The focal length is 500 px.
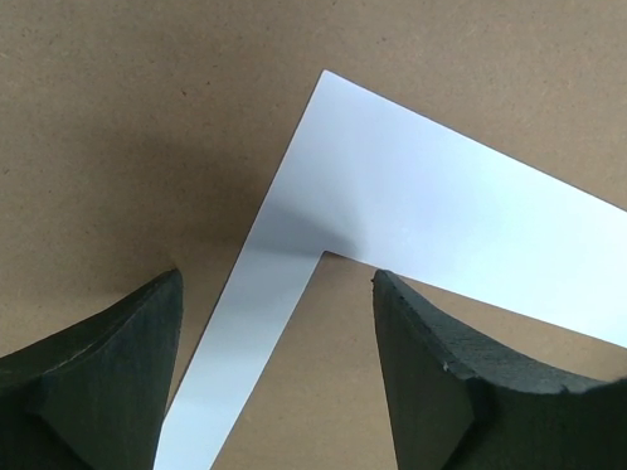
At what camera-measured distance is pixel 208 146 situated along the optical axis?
5.28 inches

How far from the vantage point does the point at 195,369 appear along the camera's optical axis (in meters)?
0.17

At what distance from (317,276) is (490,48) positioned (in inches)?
3.37

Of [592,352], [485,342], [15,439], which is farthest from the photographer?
[592,352]

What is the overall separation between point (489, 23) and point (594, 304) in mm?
123

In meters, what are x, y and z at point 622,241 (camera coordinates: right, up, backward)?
(0.116, -0.002, -0.187)

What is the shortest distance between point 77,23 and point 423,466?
12.1 cm

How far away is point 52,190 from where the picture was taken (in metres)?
0.13

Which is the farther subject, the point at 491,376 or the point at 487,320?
the point at 487,320

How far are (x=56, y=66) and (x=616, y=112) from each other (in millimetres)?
167

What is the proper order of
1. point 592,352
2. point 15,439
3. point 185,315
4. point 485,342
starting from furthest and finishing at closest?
point 592,352 → point 185,315 → point 485,342 → point 15,439

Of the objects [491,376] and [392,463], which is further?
[392,463]

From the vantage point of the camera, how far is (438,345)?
8.9 centimetres

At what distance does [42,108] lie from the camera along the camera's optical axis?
4.73 inches

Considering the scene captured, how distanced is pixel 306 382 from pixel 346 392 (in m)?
0.02

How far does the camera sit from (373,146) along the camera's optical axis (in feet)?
0.47

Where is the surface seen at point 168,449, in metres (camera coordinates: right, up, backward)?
(-0.054, -0.079, -0.182)

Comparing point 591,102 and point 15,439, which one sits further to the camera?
point 591,102

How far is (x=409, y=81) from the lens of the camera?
5.48 inches

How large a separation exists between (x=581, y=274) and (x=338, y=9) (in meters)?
0.14

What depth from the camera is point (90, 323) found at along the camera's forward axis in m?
0.10

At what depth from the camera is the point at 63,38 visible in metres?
0.11

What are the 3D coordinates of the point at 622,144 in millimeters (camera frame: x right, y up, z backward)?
(104, 30, -166)
